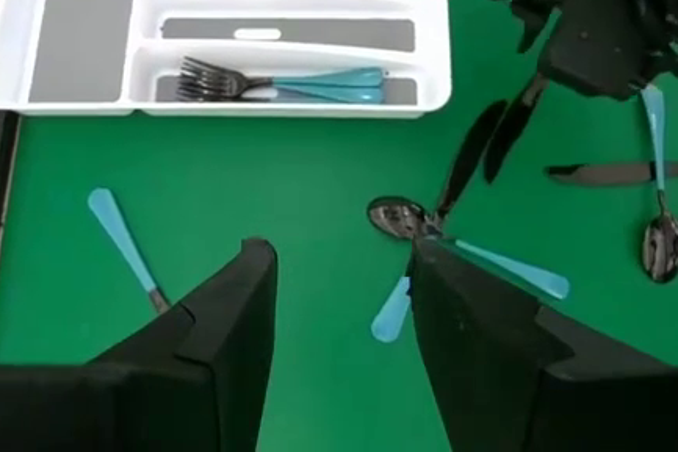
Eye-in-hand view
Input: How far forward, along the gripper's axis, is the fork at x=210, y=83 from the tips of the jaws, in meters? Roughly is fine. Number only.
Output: 0.34
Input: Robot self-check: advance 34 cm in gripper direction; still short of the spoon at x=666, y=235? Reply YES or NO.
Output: NO
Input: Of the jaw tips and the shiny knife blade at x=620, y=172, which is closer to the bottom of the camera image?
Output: the jaw tips
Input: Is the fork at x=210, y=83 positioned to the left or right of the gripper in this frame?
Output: left
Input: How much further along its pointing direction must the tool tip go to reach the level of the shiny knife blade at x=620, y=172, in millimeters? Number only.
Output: 303
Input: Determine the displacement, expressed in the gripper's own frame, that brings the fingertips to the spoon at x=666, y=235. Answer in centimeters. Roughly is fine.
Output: right by 28, down by 13, forward by 26
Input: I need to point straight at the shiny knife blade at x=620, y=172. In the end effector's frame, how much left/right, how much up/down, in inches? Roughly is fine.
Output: right by 10, down by 3
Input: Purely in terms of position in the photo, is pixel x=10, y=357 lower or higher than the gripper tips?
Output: lower
